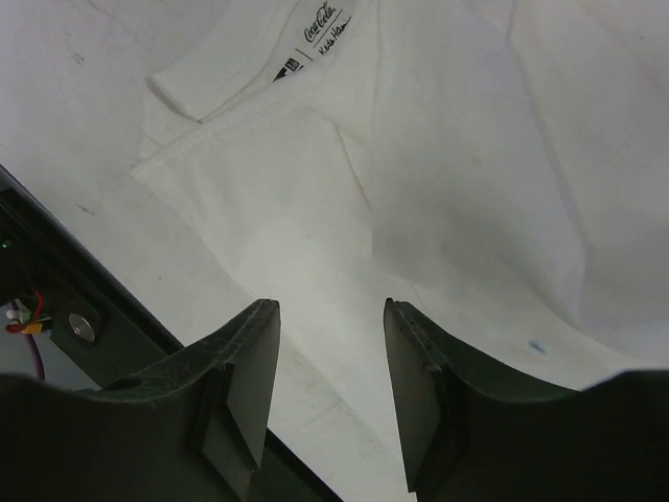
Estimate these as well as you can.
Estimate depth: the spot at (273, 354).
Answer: Somewhere near 14.2 cm.
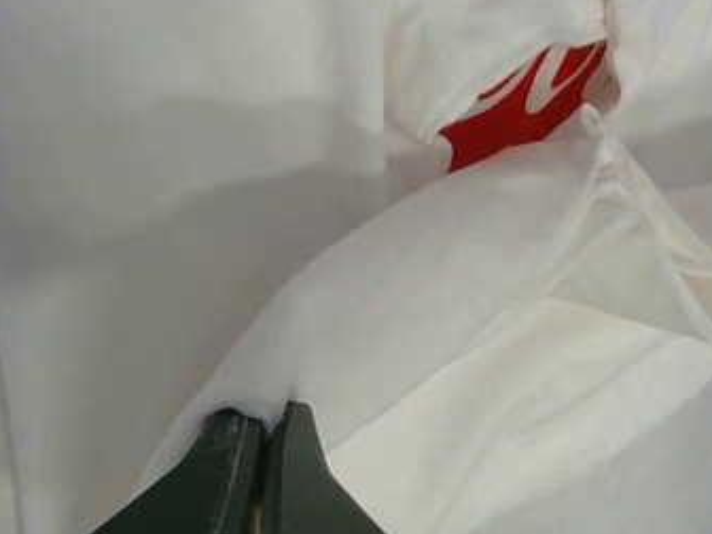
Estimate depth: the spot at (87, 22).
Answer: Somewhere near 16.0 cm.
